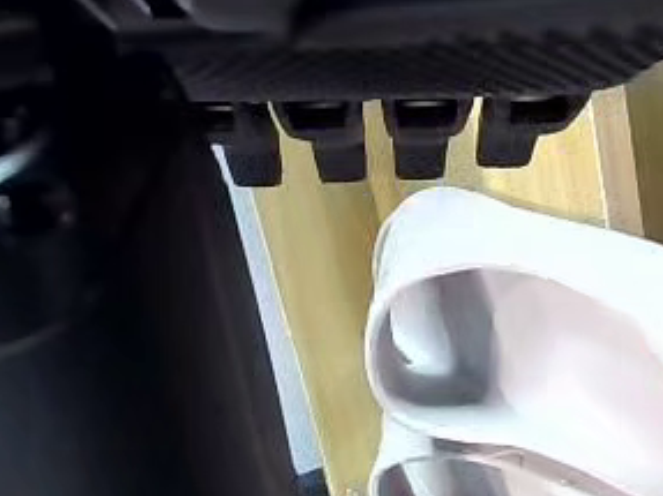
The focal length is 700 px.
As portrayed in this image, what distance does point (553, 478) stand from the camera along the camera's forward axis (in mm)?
255

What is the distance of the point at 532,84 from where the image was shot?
0.257 feet

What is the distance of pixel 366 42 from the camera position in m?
0.06

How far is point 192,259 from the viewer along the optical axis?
5.5cm

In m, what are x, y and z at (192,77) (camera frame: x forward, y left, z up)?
(0.068, 0.013, 0.016)

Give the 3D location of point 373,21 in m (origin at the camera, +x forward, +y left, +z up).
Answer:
(0.058, -0.003, 0.018)

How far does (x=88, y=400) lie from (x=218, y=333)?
0.48 inches

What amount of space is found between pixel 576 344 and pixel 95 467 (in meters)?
0.22

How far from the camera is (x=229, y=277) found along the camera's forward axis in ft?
0.20

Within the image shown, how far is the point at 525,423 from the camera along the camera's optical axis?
26.5cm

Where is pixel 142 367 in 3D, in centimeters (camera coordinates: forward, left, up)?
(4.9, 1.3, -0.9)

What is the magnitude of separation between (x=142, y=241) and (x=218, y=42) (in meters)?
0.02

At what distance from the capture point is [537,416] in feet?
0.86

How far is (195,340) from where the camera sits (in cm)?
5.3

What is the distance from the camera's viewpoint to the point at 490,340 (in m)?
0.28

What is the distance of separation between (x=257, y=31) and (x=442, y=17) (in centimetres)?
1.5
